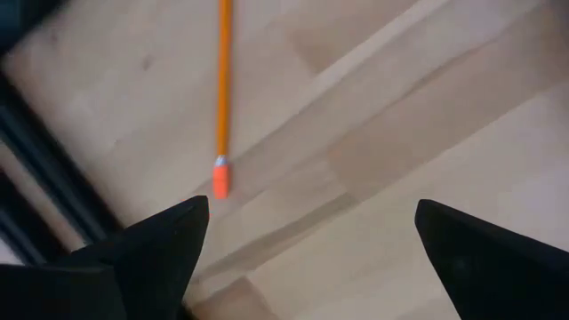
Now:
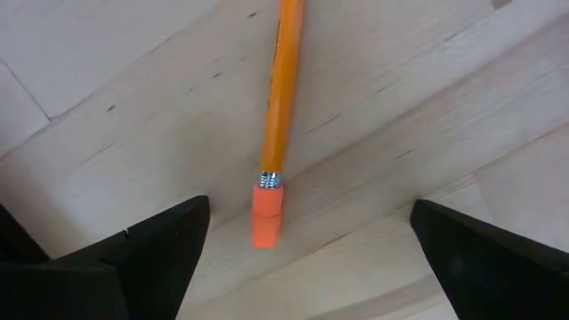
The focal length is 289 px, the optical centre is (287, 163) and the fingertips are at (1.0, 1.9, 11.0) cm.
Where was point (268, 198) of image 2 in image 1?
[220, 170]
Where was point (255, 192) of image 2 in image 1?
[214, 167]
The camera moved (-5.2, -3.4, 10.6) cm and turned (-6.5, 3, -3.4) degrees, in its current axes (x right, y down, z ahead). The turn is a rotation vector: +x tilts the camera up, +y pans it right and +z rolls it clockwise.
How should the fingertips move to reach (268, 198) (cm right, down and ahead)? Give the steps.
In image 1: (220, 170)
Lens distortion: small
Without the rotation = (220, 170) rotated by (6.5, -3, 3.4) degrees = (204, 133)
Disparity in y = 133 - 198 = -65 px
Pixels from centre = 133 - 163 = -30 px
Depth = (focal length · move down - pixels from centre · move ahead) / disparity = (289 · (-3.4) - (-30) · 10.6) / (-65) = (-982.6 - (-318)) / (-65) = -664.6 / (-65) = 10.2 cm
Right of the camera = (x - centre x) · depth / focal length = (268 - 287) · 10.2 / 289 = -0.7 cm
Down from the camera = (y - centre y) · depth / focal length = (198 - 163) · 10.2 / 289 = 1.2 cm
From the fingertips = (right, down, depth) - fingertips = (-0.7, 1.2, 10.2) - (1.0, 1.9, 11.0) = (-1.7, -0.7, -0.8) cm
Between the fingers? yes
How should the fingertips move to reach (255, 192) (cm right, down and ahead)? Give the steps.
In image 1: (214, 167)
Lens distortion: small
Without the rotation = (214, 167) rotated by (6.5, -3, 3.4) degrees = (198, 129)
Disparity in y = 129 - 192 = -63 px
Pixels from centre = 129 - 163 = -34 px
Depth = (focal length · move down - pixels from centre · move ahead) / disparity = (289 · (-3.4) - (-34) · 10.6) / (-63) = (-982.6 - (-360.4)) / (-63) = -622.2 / (-63) = 9.9 cm
Right of the camera = (x - centre x) · depth / focal length = (255 - 287) · 9.9 / 289 = -1.1 cm
Down from the camera = (y - centre y) · depth / focal length = (192 - 163) · 9.9 / 289 = 1.0 cm
From the fingertips = (right, down, depth) - fingertips = (-1.1, 1.0, 9.9) - (1.0, 1.9, 11.0) = (-2.1, -0.9, -1.1) cm
Between the fingers? maybe
